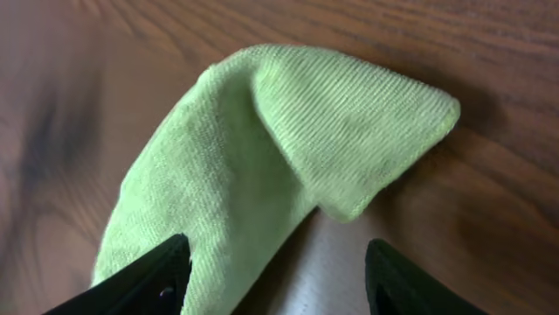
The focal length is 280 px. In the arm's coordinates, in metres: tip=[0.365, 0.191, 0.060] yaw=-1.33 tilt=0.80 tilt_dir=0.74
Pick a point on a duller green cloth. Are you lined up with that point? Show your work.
Duller green cloth: at (300, 126)
Where the gripper would land if lowered straight down: (334, 248)
Gap right in the picture ≈ 0.003 m
Gap up in the picture ≈ 0.052 m
Picture right, in the arm's axes = (cos(yaw), sin(yaw)) = (cos(-1.33), sin(-1.33)) = (0.238, -0.971)
Picture up, in the arm's axes = (-sin(yaw), cos(yaw)) = (0.971, 0.238)
Move = gap right * picture right + gap up * picture up = 0.003 * (0.238, -0.971) + 0.052 * (0.971, 0.238) = (0.051, 0.009) m
Target = tip + move = (0.365, 0.191) + (0.051, 0.009) = (0.416, 0.200) m
Distance to move = sqrt(0.051^2 + 0.009^2) = 0.052 m
Lined up (within 0.02 m)? 0.052 >= 0.02, so no
